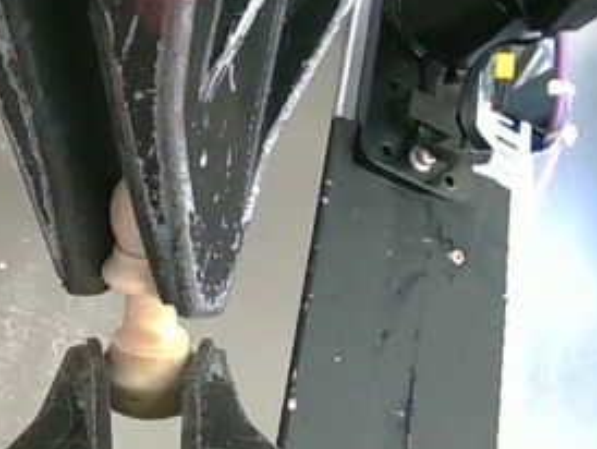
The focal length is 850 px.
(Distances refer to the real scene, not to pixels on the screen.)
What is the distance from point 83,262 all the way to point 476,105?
377mm

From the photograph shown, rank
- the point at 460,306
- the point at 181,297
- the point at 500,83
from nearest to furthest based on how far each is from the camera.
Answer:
1. the point at 181,297
2. the point at 460,306
3. the point at 500,83

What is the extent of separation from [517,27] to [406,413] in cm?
19.3

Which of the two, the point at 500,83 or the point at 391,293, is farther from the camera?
the point at 500,83

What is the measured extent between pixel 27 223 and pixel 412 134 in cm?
21.3

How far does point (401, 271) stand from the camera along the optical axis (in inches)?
16.78

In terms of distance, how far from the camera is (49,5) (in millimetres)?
99

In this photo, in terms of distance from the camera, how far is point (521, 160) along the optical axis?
1.660 ft

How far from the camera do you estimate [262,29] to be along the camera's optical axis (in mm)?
117

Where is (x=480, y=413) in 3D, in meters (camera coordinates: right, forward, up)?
(0.085, 0.424, -0.091)

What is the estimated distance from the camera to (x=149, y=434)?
10.0 centimetres

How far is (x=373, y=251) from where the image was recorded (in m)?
0.422

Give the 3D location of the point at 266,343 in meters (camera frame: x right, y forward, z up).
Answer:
(-0.014, 0.373, -0.052)

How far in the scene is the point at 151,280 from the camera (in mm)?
123

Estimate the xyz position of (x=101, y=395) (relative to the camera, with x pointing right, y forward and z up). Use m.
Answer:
(-0.027, 0.114, -0.023)

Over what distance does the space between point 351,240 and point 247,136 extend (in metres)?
0.296

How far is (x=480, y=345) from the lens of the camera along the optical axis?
17.25 inches

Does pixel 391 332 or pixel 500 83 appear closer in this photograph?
pixel 391 332

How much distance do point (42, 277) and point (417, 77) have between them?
0.782ft

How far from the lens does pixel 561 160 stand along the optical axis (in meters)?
0.527

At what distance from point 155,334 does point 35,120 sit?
0.039 meters

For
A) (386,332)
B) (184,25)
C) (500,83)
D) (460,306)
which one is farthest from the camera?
(500,83)
